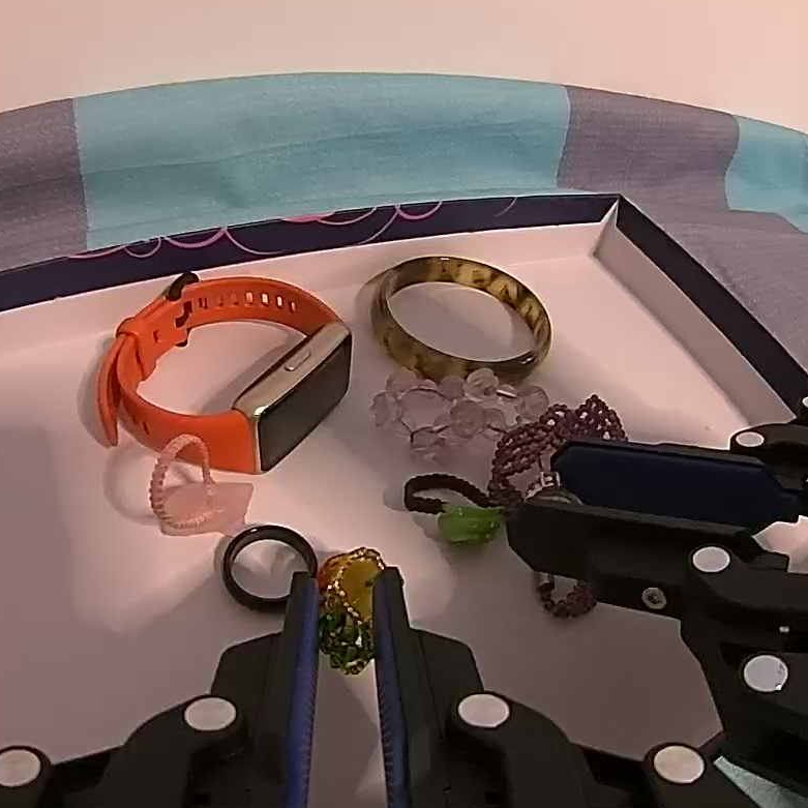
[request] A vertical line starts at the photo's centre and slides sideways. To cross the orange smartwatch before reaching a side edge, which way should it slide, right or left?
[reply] left
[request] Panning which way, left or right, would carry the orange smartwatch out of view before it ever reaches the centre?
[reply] right
